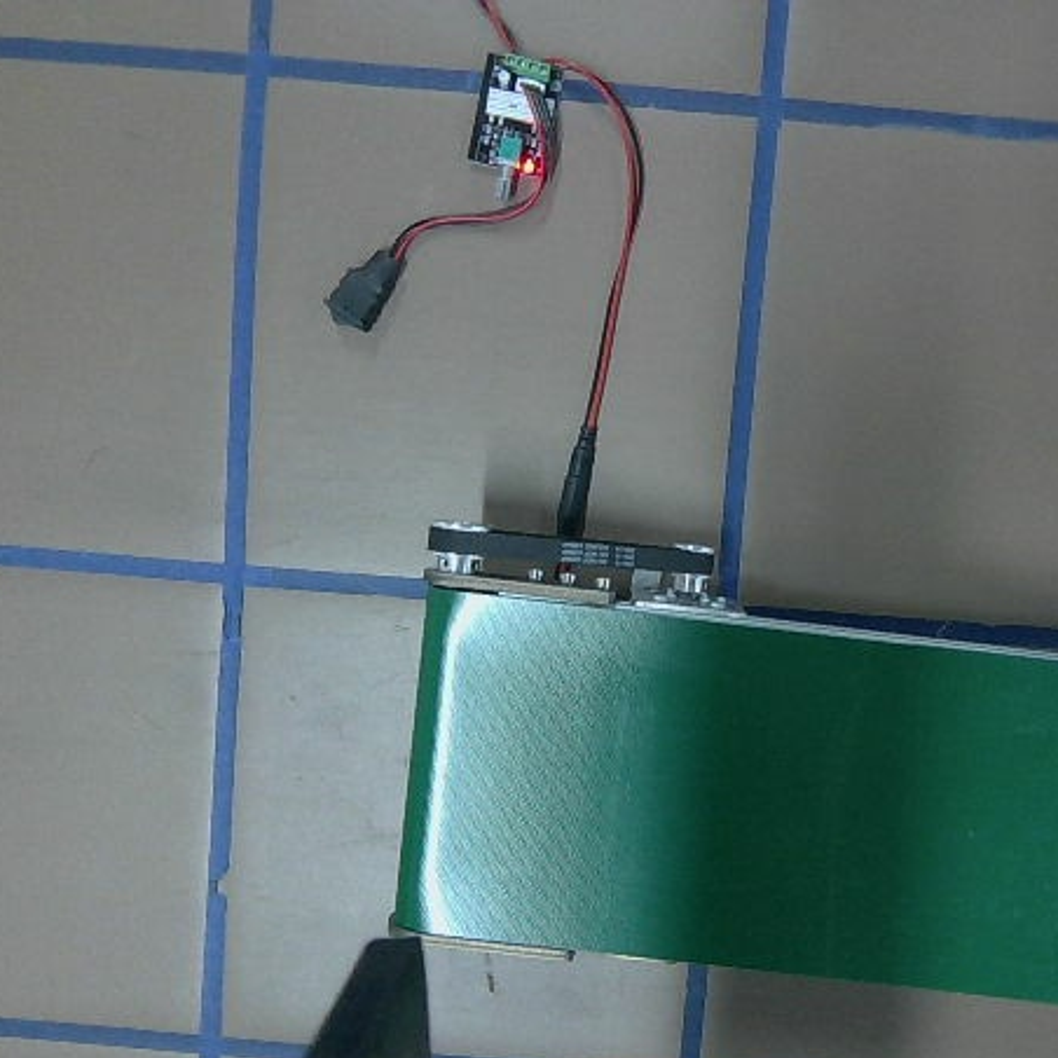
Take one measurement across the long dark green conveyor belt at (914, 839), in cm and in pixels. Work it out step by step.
True span ≈ 14.6 cm
Edges: (899, 985), (935, 645)
Span in pixels = √((935 − 899)² + (985 − 645)²) = 342 px
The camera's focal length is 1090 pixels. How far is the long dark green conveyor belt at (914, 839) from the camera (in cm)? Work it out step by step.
Depth = focal length × true span / span in pixels = 1090 × 14.6 / 342 = 46.5 cm
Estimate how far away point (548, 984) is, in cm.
54.3
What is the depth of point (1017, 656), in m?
0.455
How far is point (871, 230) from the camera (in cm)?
51.3
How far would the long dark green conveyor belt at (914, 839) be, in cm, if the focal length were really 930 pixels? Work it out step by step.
Depth = focal length × true span / span in pixels = 930 × 14.6 / 342 = 39.7 cm
